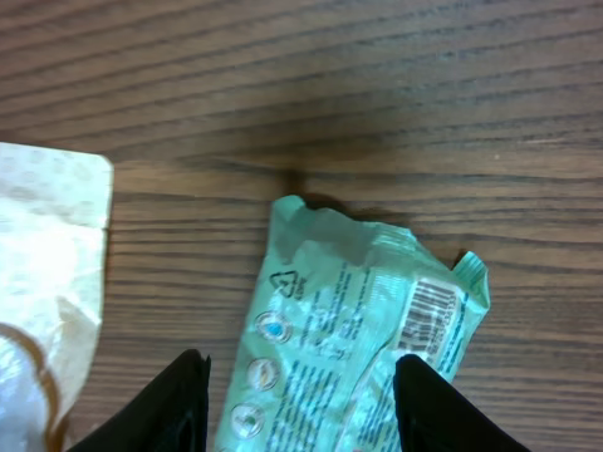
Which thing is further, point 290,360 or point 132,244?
point 132,244

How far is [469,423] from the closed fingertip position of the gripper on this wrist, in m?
0.041

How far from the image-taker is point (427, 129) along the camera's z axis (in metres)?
0.139

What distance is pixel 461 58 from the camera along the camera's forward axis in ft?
0.433

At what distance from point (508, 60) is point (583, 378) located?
0.398ft

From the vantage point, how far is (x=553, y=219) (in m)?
0.140

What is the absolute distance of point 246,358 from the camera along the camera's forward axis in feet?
0.441

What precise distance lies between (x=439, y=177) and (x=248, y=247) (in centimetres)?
7.5

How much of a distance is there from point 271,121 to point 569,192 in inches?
4.19

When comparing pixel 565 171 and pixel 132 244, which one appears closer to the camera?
pixel 565 171

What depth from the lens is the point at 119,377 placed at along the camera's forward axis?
0.589 feet

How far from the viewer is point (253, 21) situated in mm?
138

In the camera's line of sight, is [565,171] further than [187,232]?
No

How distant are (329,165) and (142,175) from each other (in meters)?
0.071

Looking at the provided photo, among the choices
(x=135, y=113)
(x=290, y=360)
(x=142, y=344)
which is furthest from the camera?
(x=142, y=344)

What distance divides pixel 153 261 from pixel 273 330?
2.49 inches

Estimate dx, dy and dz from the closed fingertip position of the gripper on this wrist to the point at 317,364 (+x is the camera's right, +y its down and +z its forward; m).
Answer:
(0.003, 0.010, 0.034)

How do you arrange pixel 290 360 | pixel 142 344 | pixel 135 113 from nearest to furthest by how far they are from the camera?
1. pixel 290 360
2. pixel 135 113
3. pixel 142 344

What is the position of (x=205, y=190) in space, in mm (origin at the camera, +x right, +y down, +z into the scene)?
(-36, -13, 154)

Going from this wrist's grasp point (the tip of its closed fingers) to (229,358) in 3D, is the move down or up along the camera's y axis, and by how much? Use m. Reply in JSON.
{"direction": "down", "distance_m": 0.021}

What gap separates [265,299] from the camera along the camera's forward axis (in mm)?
130

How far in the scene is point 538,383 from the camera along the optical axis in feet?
0.507

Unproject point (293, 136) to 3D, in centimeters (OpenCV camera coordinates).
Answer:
(-0.3, -3.2, 14.5)

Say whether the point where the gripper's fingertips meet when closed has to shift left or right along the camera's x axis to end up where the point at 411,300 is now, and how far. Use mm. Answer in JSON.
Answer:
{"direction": "right", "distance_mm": 31}

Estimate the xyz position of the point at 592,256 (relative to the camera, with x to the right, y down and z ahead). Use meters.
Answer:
(0.103, 0.011, 0.141)

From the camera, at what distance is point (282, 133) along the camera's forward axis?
14.6 cm

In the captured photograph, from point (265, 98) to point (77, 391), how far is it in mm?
150
